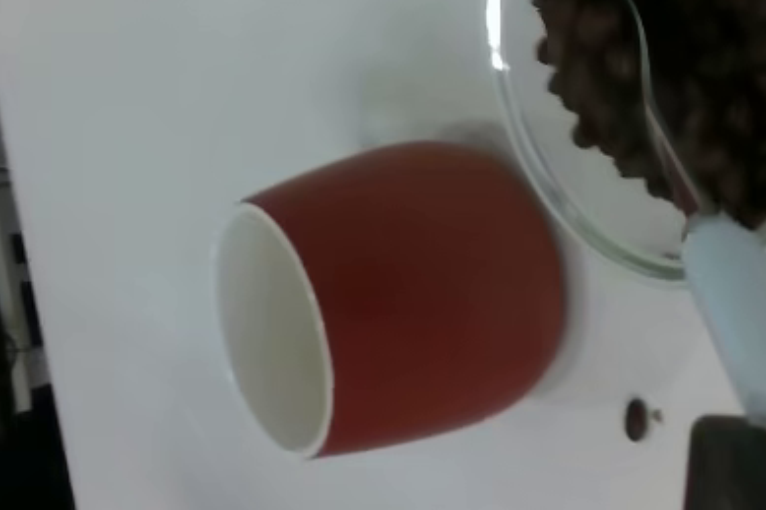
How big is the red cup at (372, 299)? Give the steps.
Actual span: about 11.1 cm
Edge pixels: (225, 336), (558, 253)
Span in the image = sqrt((558 - 225)^2 + (336 - 253)^2) = 343 px
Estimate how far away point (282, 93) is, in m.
0.510
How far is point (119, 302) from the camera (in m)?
0.753
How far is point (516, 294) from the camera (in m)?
0.357
